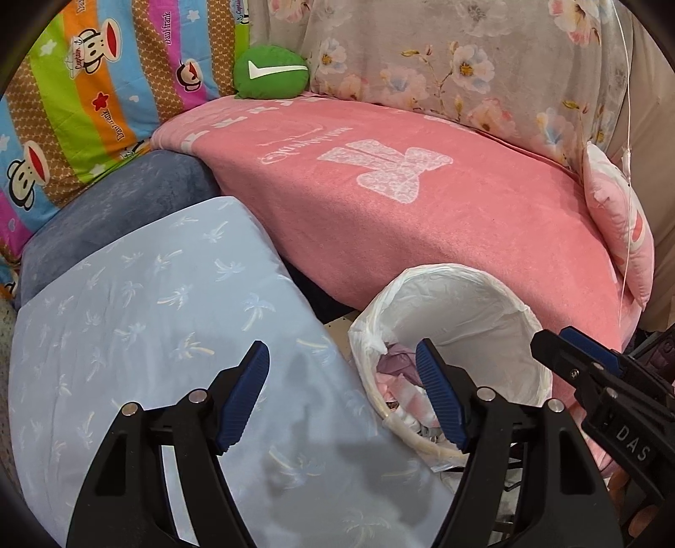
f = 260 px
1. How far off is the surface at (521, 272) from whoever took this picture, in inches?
12 inches
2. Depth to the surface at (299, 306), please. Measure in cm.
30 centimeters
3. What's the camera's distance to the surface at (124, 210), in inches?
19 inches
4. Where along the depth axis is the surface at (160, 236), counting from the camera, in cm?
37 centimeters
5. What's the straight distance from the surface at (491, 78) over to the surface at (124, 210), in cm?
114 centimeters
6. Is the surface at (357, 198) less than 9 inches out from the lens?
no
